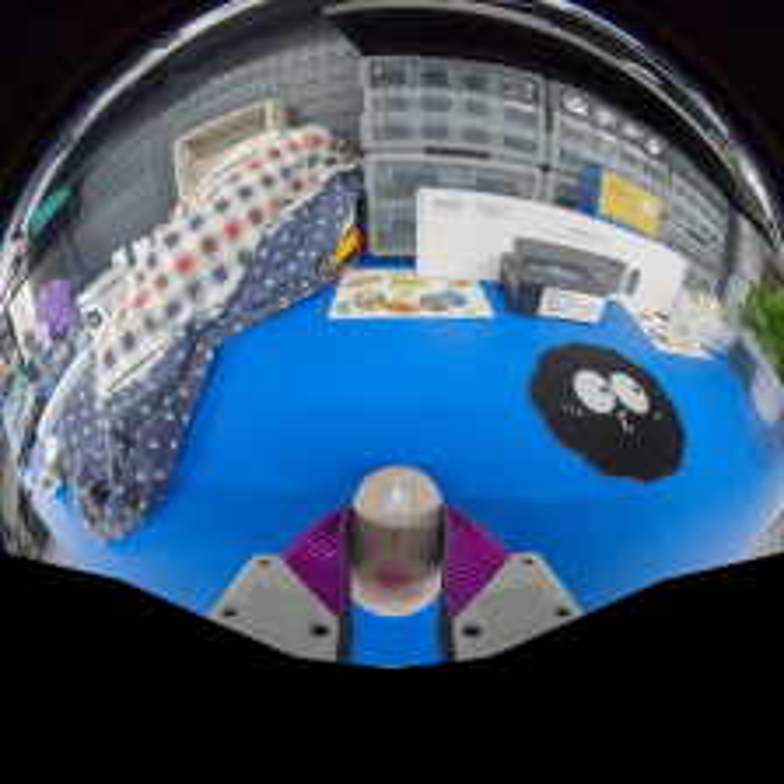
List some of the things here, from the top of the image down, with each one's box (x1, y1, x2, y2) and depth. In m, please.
- checkered cloth: [94, 126, 357, 402]; 0.274 m
- clear plastic drawer cabinet: [364, 150, 542, 256]; 0.394 m
- white cardboard box: [416, 189, 686, 315]; 0.390 m
- black small box: [500, 256, 606, 322]; 0.343 m
- food sticker sheet: [329, 270, 494, 318]; 0.423 m
- black cartoon face mat: [528, 343, 686, 483]; 0.265 m

